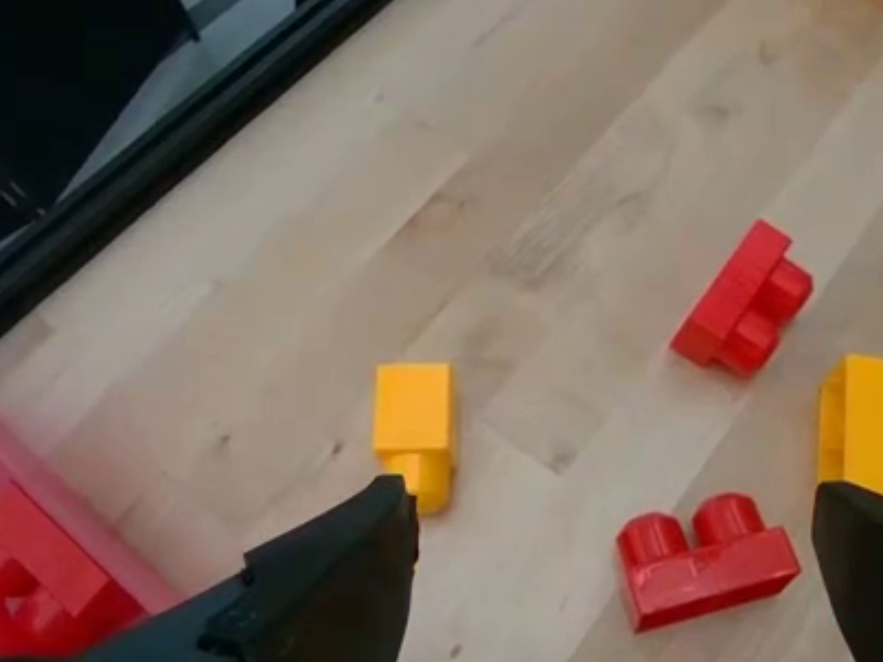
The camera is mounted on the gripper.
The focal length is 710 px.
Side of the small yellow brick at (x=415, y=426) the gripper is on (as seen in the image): right
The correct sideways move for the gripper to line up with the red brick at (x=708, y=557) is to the right.
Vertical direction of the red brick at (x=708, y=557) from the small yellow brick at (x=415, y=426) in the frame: down
